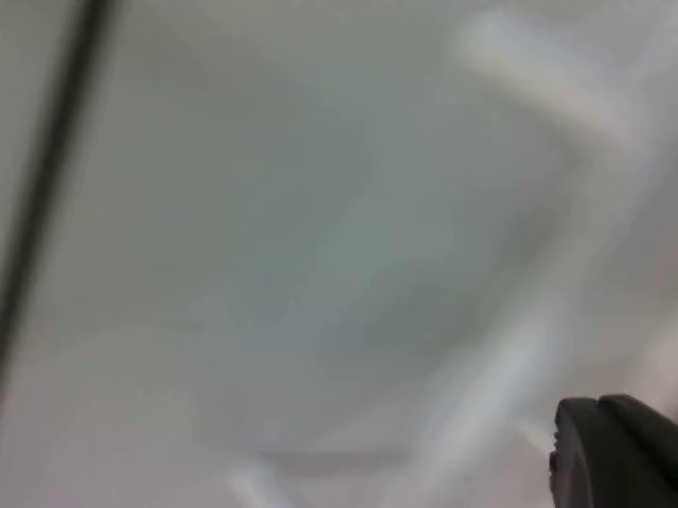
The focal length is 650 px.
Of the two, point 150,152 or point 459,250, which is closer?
point 459,250

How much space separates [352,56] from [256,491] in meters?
0.201

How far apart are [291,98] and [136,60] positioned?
3.48 inches

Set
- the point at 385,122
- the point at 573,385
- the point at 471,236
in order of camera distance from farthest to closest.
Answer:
1. the point at 385,122
2. the point at 471,236
3. the point at 573,385

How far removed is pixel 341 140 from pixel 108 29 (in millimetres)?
141

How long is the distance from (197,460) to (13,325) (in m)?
0.127

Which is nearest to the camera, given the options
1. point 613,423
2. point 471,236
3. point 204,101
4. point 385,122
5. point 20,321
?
point 613,423

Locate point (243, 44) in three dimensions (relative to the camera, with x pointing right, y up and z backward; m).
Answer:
(-0.045, 0.099, -0.292)

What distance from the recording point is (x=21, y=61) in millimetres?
346

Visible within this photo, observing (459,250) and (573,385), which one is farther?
(459,250)

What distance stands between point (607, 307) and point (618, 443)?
10.2 centimetres

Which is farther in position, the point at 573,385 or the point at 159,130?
the point at 159,130

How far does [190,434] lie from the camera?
1.070 ft

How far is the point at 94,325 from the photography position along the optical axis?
0.348 m

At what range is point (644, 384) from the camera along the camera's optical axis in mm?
183

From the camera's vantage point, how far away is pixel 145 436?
34.1 centimetres

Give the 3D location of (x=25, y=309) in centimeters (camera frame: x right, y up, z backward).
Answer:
(-17.1, -2.4, -35.4)

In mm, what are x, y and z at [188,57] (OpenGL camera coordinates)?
(-72, 97, -304)

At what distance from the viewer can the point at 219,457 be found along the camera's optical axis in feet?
1.050

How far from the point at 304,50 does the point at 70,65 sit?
134mm

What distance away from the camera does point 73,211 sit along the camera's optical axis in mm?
342

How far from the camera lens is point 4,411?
379 millimetres

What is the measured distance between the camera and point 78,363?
0.352m
